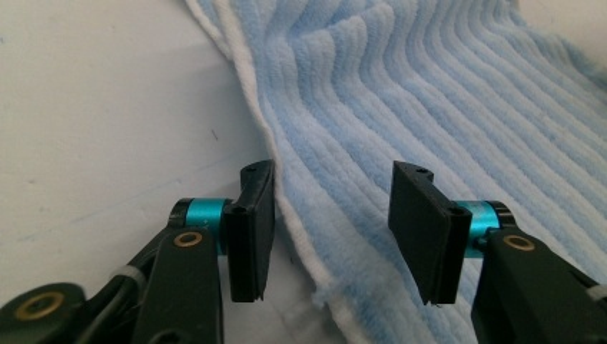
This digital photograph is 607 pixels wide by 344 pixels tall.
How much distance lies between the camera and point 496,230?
0.241ft

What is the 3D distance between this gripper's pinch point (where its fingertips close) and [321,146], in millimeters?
17

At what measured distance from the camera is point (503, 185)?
0.436 feet

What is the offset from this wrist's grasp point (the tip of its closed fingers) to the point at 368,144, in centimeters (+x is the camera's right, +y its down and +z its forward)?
(1.6, -1.8, 0.9)

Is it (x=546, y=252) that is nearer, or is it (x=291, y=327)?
(x=546, y=252)

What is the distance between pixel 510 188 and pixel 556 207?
2.1 cm

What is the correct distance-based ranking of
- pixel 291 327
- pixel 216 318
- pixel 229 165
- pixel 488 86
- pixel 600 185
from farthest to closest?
pixel 488 86
pixel 600 185
pixel 229 165
pixel 291 327
pixel 216 318

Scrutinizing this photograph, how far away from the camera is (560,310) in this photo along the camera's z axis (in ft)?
0.17

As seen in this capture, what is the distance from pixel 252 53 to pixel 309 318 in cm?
9.2

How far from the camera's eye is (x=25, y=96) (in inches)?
4.50

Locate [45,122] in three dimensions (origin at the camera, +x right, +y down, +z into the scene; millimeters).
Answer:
(-93, -18, 111)

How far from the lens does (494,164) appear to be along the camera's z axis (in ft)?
0.47

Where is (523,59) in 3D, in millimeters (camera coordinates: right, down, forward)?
(145, -74, 203)

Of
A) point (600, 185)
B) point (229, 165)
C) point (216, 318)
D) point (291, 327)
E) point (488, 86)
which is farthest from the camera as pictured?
point (488, 86)

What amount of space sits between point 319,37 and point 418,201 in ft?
0.29

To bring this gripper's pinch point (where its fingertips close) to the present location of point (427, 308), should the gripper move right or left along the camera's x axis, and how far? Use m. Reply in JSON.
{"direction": "right", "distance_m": 0.026}

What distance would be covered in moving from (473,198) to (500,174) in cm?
3.0

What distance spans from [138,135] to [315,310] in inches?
3.51

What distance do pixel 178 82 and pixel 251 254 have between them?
9.7 cm

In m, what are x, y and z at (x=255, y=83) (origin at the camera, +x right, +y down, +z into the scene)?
(-0.017, -0.031, 0.110)

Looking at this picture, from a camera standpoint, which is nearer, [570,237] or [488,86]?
[570,237]

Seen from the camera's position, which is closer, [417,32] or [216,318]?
[216,318]

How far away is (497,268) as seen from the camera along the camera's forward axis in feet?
0.21

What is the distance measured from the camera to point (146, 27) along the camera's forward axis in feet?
0.48

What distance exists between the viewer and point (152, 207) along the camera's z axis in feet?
0.34

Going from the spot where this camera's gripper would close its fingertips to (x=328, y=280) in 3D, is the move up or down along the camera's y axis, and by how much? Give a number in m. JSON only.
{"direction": "down", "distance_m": 0.025}

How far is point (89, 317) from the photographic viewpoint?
0.173ft
